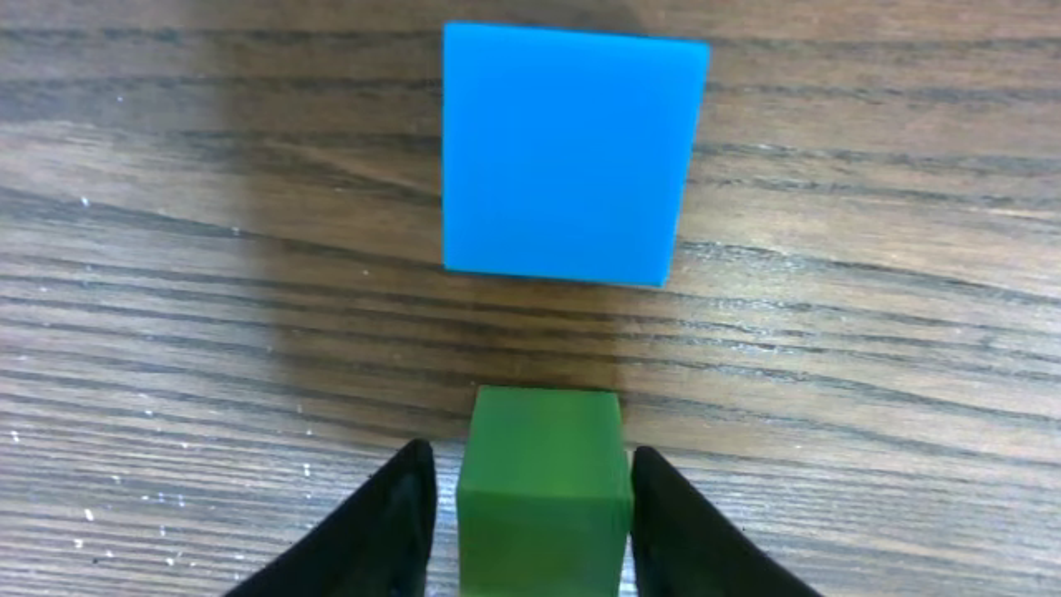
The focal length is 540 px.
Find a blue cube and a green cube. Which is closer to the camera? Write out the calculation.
Blue cube: pixel (569, 153), depth: about 5.7 cm
Green cube: pixel (542, 481), depth: about 8.0 cm
Depths: 5.7 < 8.0
Answer: blue cube
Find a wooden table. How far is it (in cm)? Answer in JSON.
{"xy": [166, 332], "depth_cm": 9.8}
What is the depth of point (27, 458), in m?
0.113
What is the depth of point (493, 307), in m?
0.094
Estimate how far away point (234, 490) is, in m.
0.114
